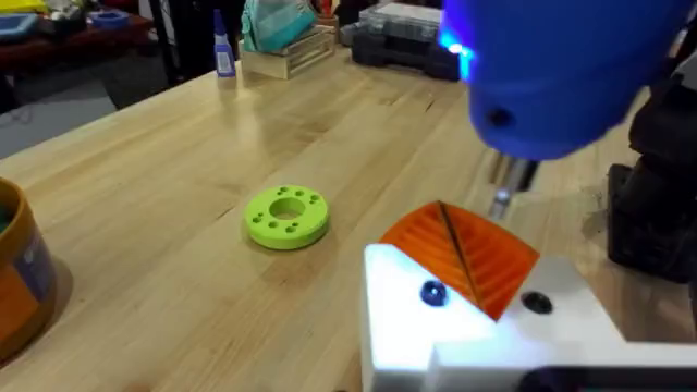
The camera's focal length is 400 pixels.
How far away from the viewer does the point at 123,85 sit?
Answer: about 2436 millimeters
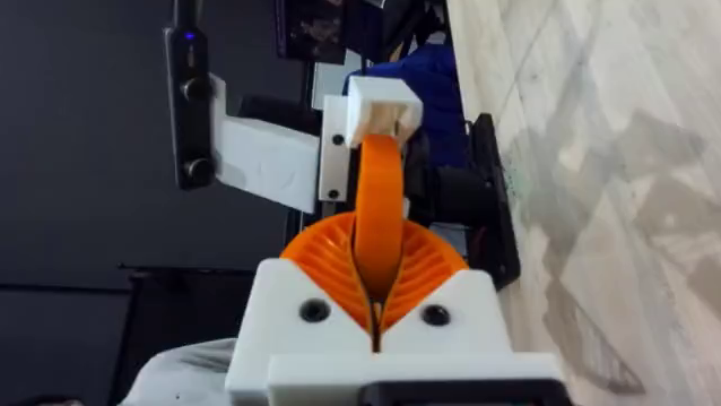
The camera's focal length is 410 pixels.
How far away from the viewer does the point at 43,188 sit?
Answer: about 1997 millimeters
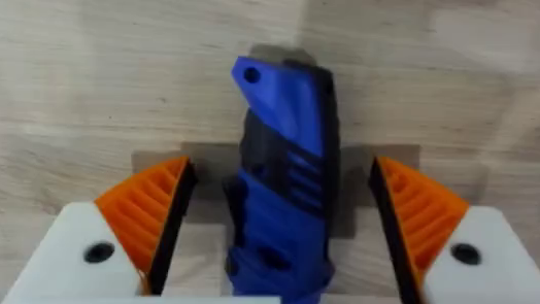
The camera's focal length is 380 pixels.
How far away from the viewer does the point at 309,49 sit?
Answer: about 189 millimeters
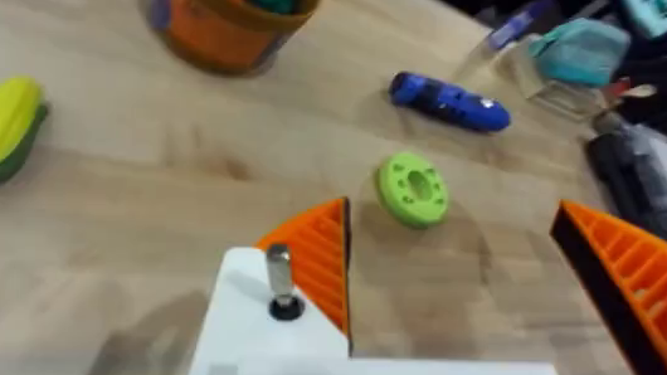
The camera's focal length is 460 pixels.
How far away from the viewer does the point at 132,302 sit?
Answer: about 319 millimeters
